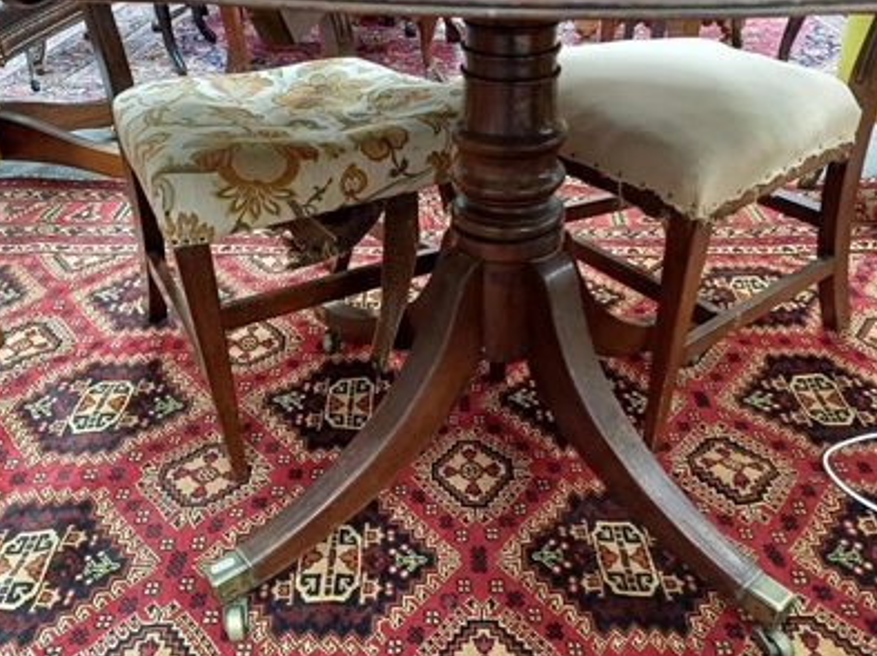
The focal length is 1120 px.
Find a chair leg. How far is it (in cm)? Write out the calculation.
Location: (212, 345)
Opposite edges: (190, 247), (243, 481)
Size in pixels = sqrt((243 - 190)^2 + (481 - 247)^2) = 240 px
Actual size ≈ 32.4 cm
Depth = focal length * actual size / size in pixels = 1120 * 32.4 / 240 = 151.2 cm
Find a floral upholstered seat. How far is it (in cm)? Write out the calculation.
Location: (279, 183)
Opposite edges: (145, 281), (457, 85)
Size in pixels = sqrt((457 - 145)^2 + (281 - 85)^2) = 368 px
Actual size ≈ 50.4 cm
Depth = focal length * actual size / size in pixels = 1120 * 50.4 / 368 = 153.4 cm
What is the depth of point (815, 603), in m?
1.513
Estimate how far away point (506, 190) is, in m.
1.450
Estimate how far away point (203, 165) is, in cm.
142.6
